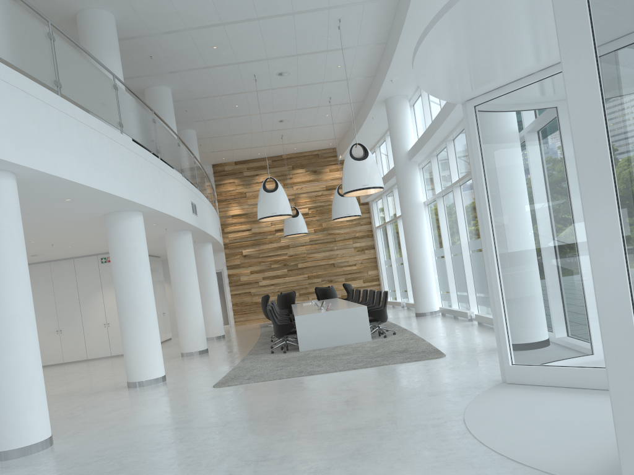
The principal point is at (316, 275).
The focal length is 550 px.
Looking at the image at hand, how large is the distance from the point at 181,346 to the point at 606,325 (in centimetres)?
1169

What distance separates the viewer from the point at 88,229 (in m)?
11.2

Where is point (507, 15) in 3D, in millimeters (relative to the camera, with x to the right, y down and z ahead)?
(1383, -1889, 3989)

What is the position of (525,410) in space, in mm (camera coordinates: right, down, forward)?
(1860, 1202, 4889)

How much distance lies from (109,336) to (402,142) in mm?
10125

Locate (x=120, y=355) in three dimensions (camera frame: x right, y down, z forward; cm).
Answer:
(-581, 238, 1622)

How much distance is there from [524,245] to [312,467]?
319cm

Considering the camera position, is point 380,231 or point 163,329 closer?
point 163,329

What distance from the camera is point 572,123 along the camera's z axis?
121 inches

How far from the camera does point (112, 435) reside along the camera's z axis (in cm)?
624

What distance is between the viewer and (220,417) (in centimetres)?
634

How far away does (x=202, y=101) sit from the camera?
15.0 metres

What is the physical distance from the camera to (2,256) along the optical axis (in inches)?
231

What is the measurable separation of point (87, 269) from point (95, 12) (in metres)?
8.44

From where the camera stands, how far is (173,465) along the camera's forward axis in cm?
477

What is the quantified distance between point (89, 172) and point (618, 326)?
265 inches

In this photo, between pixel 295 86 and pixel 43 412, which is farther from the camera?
pixel 295 86

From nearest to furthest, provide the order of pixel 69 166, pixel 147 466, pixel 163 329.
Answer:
1. pixel 147 466
2. pixel 69 166
3. pixel 163 329

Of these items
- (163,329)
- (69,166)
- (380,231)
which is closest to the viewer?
(69,166)

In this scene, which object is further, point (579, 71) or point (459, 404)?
point (459, 404)

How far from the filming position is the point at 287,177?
73.8 feet

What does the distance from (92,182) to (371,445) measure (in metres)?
5.33

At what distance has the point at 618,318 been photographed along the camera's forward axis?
2988 millimetres
